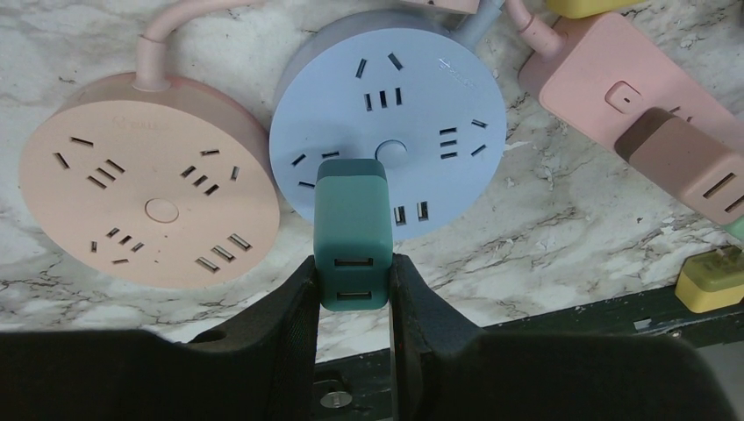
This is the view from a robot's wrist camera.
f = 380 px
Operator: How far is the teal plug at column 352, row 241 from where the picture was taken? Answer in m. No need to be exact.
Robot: 0.12 m
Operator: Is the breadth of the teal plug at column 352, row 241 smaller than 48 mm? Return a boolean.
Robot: true
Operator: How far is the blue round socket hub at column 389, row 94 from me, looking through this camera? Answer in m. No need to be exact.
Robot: 0.15 m
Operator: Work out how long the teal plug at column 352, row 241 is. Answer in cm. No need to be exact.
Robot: 5 cm
